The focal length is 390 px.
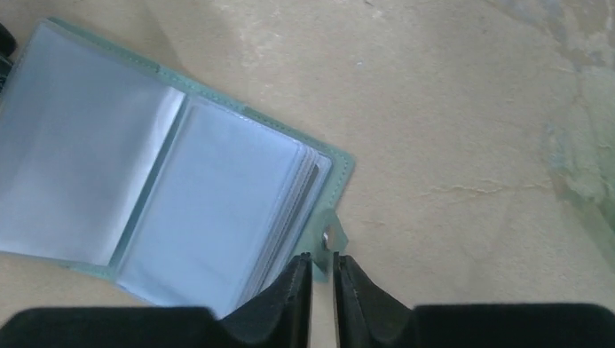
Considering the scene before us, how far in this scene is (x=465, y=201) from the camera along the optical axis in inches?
7.15

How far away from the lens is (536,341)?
0.030 m

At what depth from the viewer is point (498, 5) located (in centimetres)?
18.0

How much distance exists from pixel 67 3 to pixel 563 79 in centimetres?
24.5

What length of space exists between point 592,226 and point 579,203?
13 mm

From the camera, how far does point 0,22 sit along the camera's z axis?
0.197 m

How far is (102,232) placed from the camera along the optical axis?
0.614 ft

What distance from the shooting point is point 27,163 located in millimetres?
179

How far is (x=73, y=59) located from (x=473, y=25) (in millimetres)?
187

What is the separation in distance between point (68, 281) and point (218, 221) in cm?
8.5

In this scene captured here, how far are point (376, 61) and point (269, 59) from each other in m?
0.052

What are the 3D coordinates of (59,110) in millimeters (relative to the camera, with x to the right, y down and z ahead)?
(-112, -29, 179)

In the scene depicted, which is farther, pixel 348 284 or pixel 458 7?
pixel 458 7

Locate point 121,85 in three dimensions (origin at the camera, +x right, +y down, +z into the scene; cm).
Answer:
(-8.6, -4.1, 18.1)

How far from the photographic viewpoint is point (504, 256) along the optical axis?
0.180m

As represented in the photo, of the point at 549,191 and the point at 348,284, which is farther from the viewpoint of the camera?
the point at 549,191

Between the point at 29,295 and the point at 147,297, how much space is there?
0.063m

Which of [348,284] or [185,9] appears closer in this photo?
[348,284]

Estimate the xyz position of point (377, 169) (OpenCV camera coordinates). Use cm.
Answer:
(3.4, -0.2, 18.5)

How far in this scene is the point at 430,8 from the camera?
0.183m

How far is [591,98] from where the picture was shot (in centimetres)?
17.7
